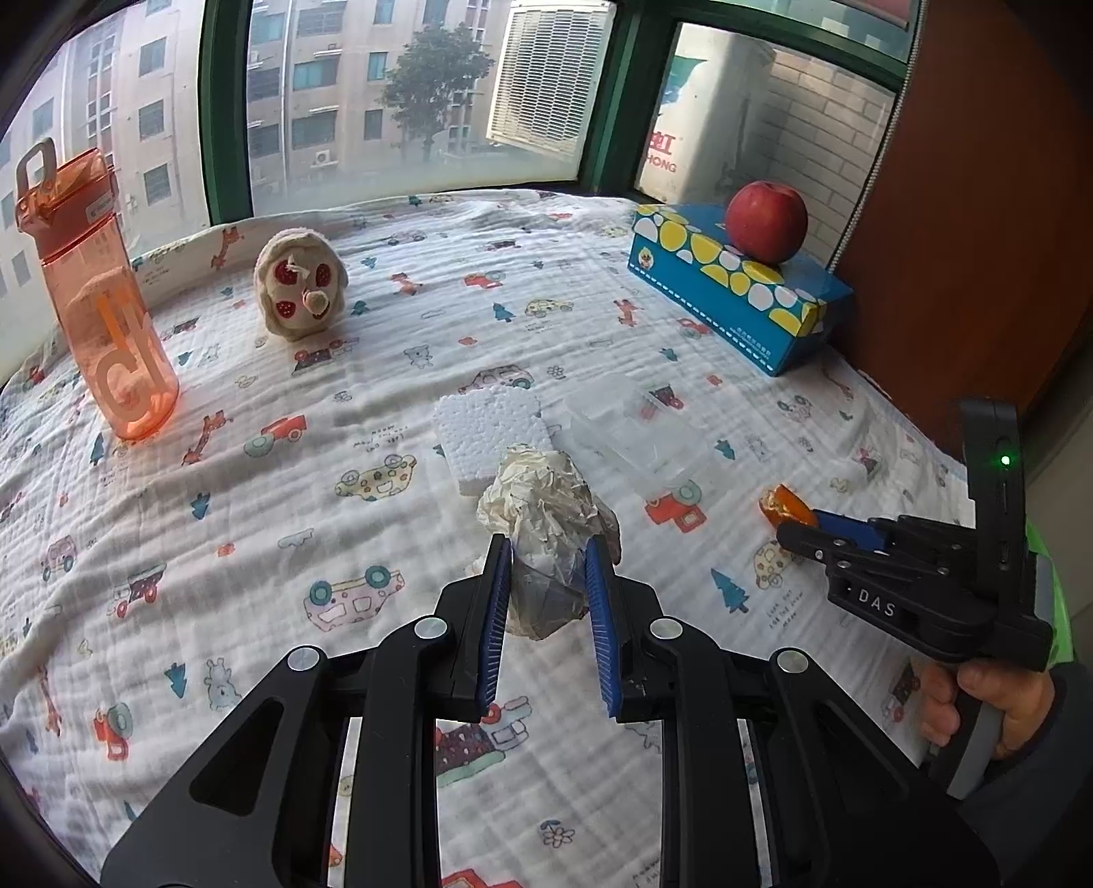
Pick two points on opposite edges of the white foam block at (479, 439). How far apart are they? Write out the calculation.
Actual span ≈ 6.0 cm
Opposite edges: (443, 454), (540, 415)
Span in pixels = √((540 - 443)² + (454 - 415)²) = 105 px
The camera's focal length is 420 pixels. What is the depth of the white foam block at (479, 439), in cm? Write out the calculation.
Depth = focal length · actual span / span in pixels = 420 · 6.0 / 105 = 24.0 cm
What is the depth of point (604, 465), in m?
0.260
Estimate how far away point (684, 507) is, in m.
0.248
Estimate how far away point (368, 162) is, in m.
0.426
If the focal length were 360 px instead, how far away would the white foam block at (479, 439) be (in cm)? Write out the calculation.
Depth = focal length · actual span / span in pixels = 360 · 6.0 / 105 = 20.6 cm
